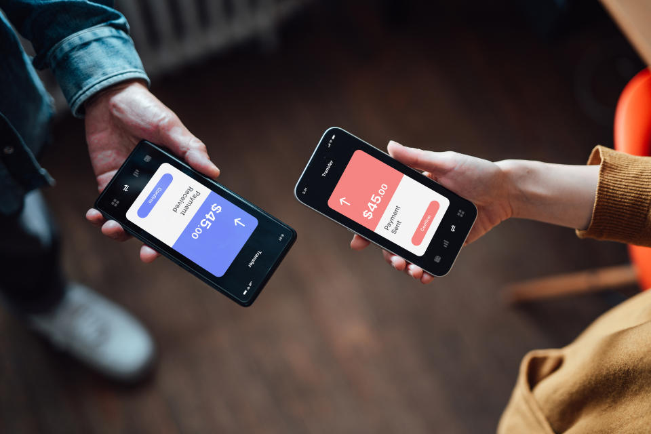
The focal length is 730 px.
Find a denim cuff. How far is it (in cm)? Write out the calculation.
Position in the image: (93, 64)
Opposite edges: (56, 77), (135, 49)
Apparent span = sqrt((135 - 56)^2 + (77 - 49)^2) = 84 px
Real span ≈ 8.4 cm
Depth = focal length * real span / apparent span = 730 * 8.4 / 84 = 73.0 cm
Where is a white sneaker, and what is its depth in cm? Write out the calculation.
Position in the image: (98, 334)
Opposite edges: (30, 315), (151, 363)
Apparent span = sqrt((151 - 30)^2 + (363 - 315)^2) = 130 px
Real span ≈ 18.3 cm
Depth = focal length * real span / apparent span = 730 * 18.3 / 130 = 102.8 cm
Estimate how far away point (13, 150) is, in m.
0.699
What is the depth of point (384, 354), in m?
1.069
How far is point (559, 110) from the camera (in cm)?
121.6
